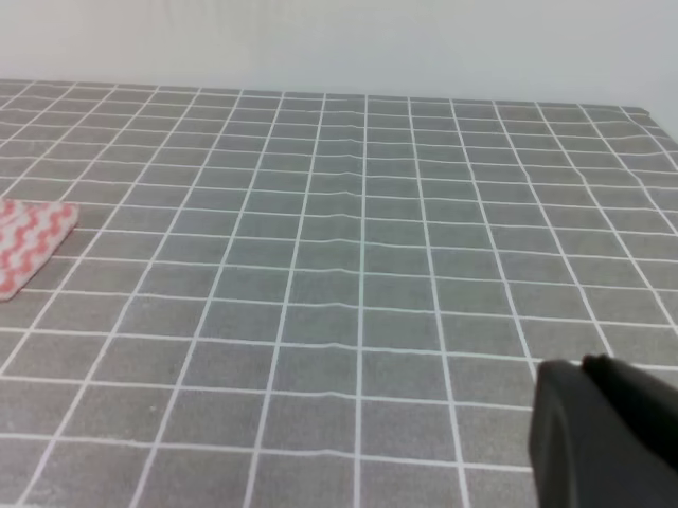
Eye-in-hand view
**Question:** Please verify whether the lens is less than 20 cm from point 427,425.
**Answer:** No

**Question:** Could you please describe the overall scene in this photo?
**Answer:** The photo shows a broad grey surface marked with a grid of pale lines, with a plain light background behind it. A red and white patterned piece of what looks like fabric is partly visible at the left edge. A dark, blurry shape that may be part of the gripper fills the lower right corner.

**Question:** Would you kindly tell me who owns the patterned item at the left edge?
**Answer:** I can't tell from the photo who owns it.

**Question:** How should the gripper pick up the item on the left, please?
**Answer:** It looks like soft fabric, so gently pinch an edge or corner and lift it slowly.

